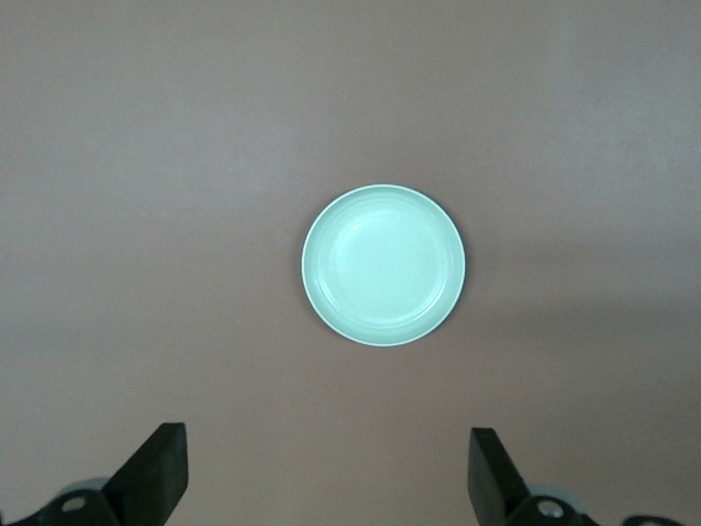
3D dist the surface at <58, 406> to the mint green plate at <383, 265> = 0.49 metres
viewer distance to the mint green plate at <383, 265> = 0.61 metres
Euclidean the surface at <700, 515>–the surface at <167, 256> = 0.80 metres
the surface at <617, 509>–the surface at <586, 223> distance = 0.40 metres
